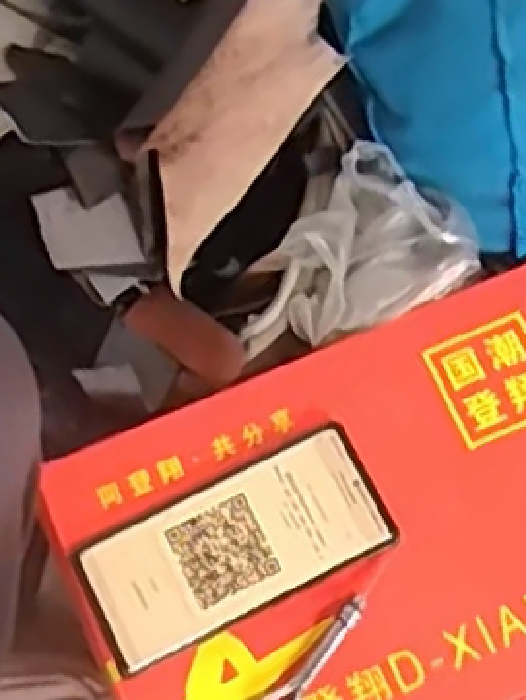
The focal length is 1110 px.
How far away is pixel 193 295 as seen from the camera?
645mm

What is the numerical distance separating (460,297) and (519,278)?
0.035m

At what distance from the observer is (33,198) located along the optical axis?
0.591 m

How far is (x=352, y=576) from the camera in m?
0.570

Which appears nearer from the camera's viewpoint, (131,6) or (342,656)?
(342,656)

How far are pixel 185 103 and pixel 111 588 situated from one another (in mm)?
251

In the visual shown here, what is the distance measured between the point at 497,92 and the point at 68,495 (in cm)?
30.5

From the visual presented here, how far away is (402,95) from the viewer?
591mm

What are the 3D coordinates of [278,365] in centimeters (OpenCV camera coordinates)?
(0.9, 0.9, 61.3)

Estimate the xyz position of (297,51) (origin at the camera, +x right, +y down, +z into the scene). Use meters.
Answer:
(0.018, -0.153, 0.575)

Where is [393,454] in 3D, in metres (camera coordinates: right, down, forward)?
(0.070, 0.056, 0.591)

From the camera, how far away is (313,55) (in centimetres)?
58.1

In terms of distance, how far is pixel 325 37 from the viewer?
580 mm

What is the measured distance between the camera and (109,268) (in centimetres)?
61.2

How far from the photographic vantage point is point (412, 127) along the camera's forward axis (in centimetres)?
60.4

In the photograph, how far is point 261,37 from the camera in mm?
564

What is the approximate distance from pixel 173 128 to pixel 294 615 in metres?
0.258

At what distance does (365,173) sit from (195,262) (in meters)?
0.110

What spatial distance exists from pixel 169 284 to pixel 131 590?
172 mm
